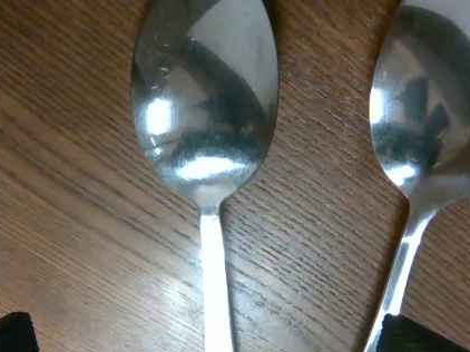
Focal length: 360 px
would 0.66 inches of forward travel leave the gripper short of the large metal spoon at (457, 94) Yes
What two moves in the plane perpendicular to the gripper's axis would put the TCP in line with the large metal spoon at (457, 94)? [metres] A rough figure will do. Move the gripper 0.07 metres to the right and 0.06 metres up.
